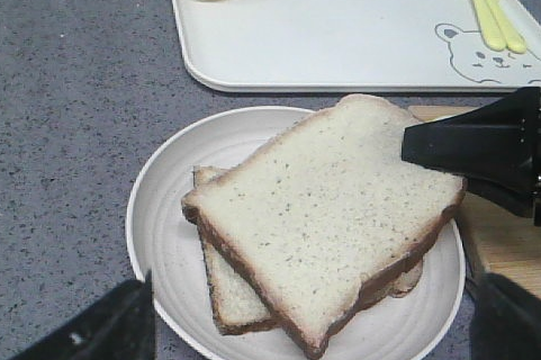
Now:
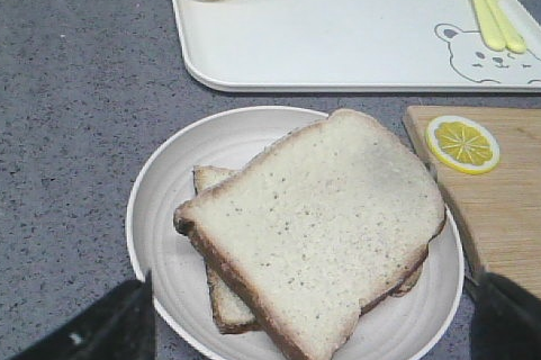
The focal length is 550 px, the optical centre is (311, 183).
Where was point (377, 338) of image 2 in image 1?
[378, 338]
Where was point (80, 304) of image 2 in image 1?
[80, 305]
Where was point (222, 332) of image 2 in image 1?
[222, 333]
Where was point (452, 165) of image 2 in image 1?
hidden
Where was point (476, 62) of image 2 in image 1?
[476, 62]
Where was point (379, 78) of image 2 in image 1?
[379, 78]
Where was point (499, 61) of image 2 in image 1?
[500, 61]
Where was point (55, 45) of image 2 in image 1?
[55, 45]
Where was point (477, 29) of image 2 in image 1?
[477, 29]
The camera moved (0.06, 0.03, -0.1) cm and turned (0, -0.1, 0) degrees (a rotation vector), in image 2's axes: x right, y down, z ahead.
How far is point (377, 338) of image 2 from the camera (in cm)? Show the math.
In image 1: (378, 338)
Lens distortion: small
Corrected for the turn = (378, 338) rotated by (0, 0.1, 0) degrees = (379, 338)
Parallax in x = 379 - 377 = 2 px, too small to triangulate
Depth ~ 31.2 cm
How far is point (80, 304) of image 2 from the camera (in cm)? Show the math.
In image 1: (80, 305)
Lens distortion: small
Corrected for the turn = (80, 305) rotated by (0, 0.1, 0) degrees = (81, 305)
Parallax in x = 81 - 80 = 1 px, too small to triangulate
Depth ~ 29.0 cm
